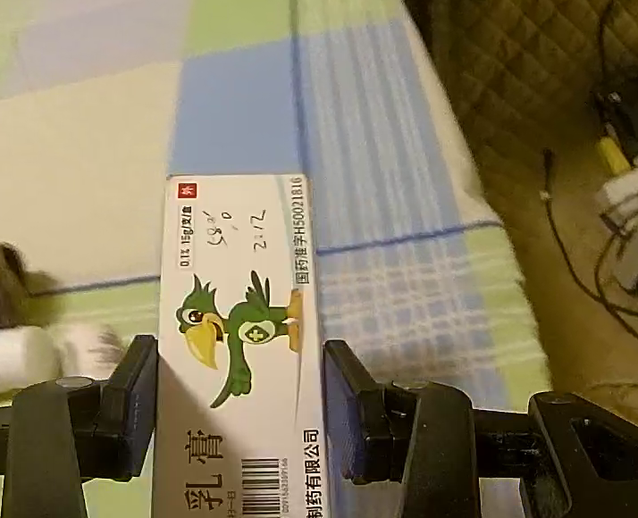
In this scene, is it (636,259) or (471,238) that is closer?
(471,238)

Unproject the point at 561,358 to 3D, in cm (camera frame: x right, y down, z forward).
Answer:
(23.3, 9.8, 61.1)

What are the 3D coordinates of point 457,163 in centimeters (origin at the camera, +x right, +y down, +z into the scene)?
(7.3, -4.8, 34.4)

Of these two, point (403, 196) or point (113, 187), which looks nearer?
point (403, 196)

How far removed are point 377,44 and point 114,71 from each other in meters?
0.179

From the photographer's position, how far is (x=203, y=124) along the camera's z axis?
386 mm

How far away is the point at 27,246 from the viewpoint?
13.59 inches

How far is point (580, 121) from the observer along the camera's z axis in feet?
2.430

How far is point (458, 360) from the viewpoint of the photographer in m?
0.280

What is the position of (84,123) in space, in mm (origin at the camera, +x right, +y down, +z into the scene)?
(-149, -85, 402)

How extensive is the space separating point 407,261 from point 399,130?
0.087 meters

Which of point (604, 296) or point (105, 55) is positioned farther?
point (604, 296)

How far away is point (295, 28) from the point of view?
1.415 ft

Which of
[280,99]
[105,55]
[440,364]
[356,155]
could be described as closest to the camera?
[440,364]

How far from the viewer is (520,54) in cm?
68.8

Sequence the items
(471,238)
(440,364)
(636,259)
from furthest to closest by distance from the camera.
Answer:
(636,259)
(471,238)
(440,364)

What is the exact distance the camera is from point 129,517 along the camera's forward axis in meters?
0.244

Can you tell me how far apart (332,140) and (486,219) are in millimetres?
97

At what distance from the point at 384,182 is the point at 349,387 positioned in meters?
0.242

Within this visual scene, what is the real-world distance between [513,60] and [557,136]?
0.118 metres

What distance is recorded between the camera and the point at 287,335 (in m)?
0.138

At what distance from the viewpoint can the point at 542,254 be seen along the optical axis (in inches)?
26.99

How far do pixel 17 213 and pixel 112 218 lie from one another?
2.54 inches
